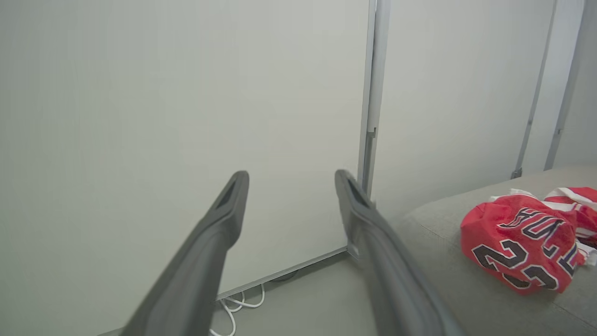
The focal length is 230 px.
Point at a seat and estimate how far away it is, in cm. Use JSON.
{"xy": [447, 252], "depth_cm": 43.4}
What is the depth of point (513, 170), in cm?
132.5
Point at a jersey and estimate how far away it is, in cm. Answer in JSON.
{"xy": [517, 240], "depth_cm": 31.8}
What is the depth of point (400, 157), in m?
0.84
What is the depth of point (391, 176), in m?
0.85
